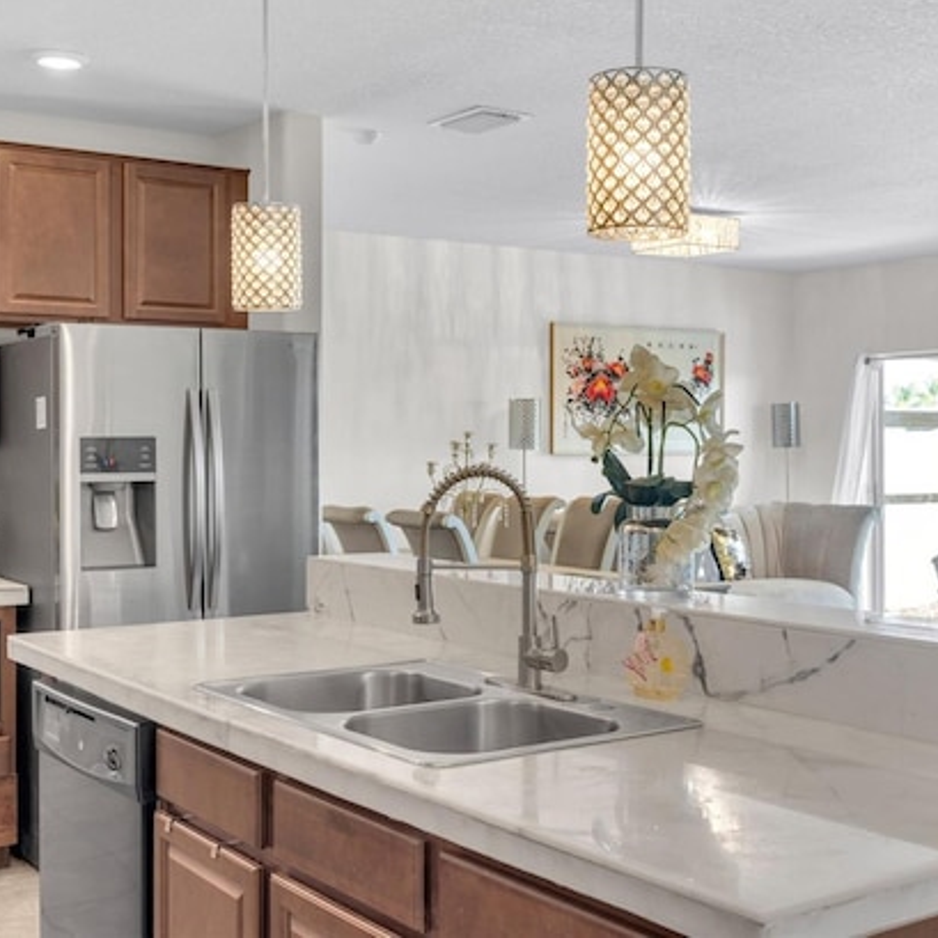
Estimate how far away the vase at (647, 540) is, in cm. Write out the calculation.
Edges: (660, 507), (660, 592)
True span ≈ 15.1 cm
Apparent span = 592 - 507 = 85 px
Focal length ≈ 1370 px
Distance = focal length × true span / apparent span = 1370 × 15.1 / 85 = 243.4 cm
